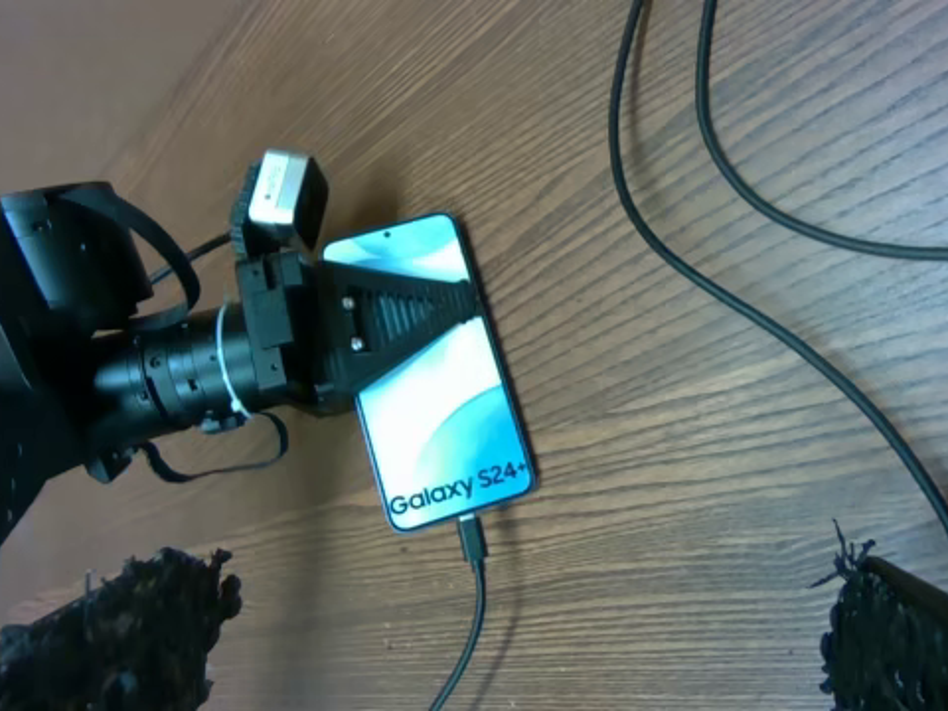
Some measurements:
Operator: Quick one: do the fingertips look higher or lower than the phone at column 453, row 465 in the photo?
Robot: lower
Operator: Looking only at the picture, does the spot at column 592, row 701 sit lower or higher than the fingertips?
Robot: lower
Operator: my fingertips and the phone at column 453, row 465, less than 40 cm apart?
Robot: yep
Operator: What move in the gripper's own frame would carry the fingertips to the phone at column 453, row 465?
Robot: 4.4 cm left, 12.3 cm down, 21.1 cm forward
